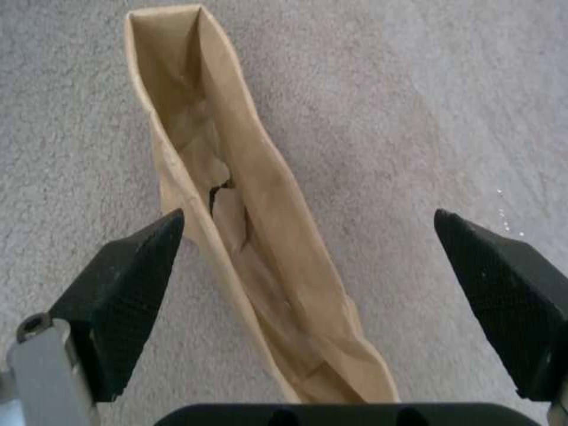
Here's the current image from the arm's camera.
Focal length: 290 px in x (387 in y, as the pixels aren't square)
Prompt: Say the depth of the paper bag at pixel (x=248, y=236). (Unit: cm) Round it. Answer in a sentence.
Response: The camera sees the paper bag at pixel (x=248, y=236) at a depth of 19 cm.

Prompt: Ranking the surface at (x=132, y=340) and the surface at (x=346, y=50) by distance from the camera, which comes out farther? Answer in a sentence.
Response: Between the surface at (x=132, y=340) and the surface at (x=346, y=50), the more distant from the lens is the surface at (x=346, y=50).

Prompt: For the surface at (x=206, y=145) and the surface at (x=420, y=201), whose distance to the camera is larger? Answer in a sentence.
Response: Of the surface at (x=206, y=145) and the surface at (x=420, y=201), the one farther from the camera is the surface at (x=420, y=201).

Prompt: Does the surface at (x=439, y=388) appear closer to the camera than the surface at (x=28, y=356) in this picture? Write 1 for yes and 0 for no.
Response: 0

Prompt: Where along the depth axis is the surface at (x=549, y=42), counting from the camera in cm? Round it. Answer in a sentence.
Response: In this image, the depth of the surface at (x=549, y=42) is roughly 31 cm.

